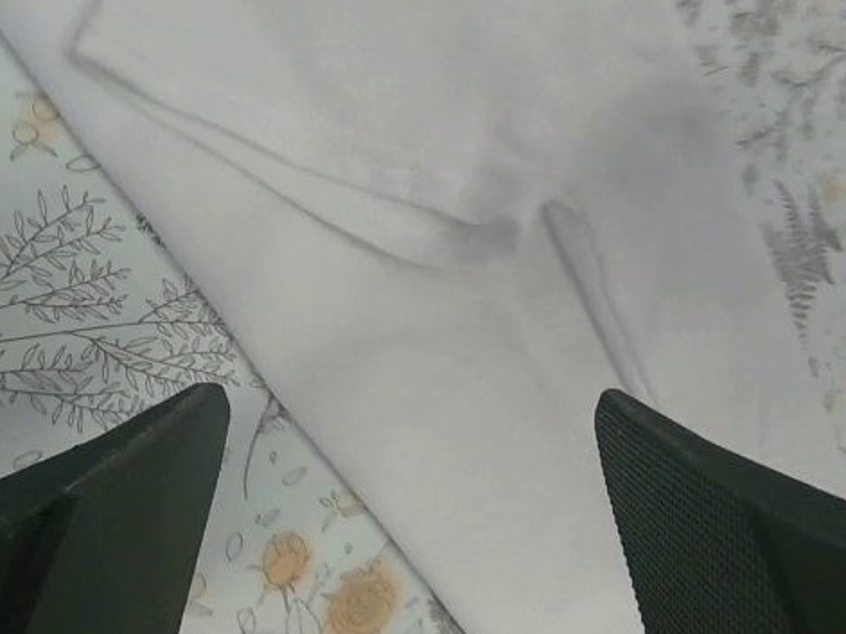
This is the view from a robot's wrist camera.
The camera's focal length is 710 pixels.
Q1. What lateral offset do the fingertips have to make up to be aligned with the white t-shirt @ (379, 45) (m)? Round it.
A1. 0.01 m to the left

Q2. Under 0.3 m from my fingertips to the white cloth @ (448, 387)? Reply YES or NO.
A2. YES

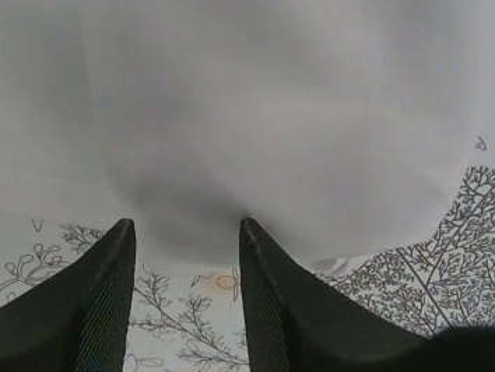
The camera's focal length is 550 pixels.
Q3. Under 0.031 m from my fingertips to the white cloth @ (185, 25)? Reply YES or NO.
A3. NO

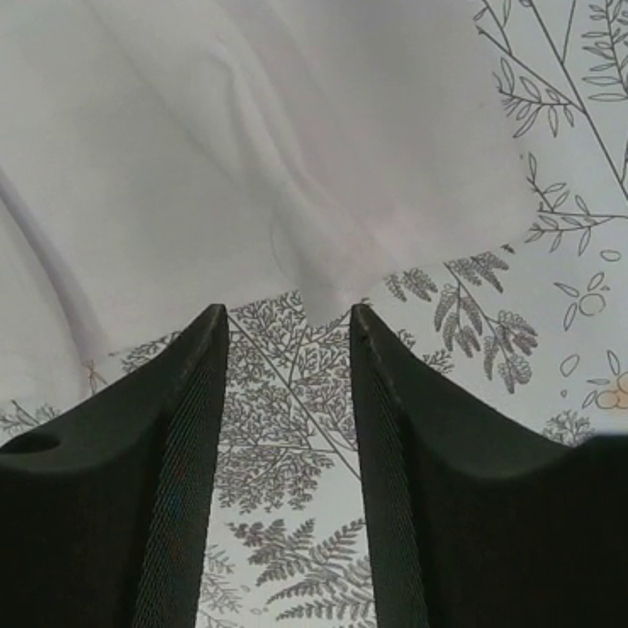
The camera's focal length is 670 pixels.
Q4. Under 0.095 m from my fingertips to the white cloth @ (196, 39)? Reply YES or NO.
A4. YES

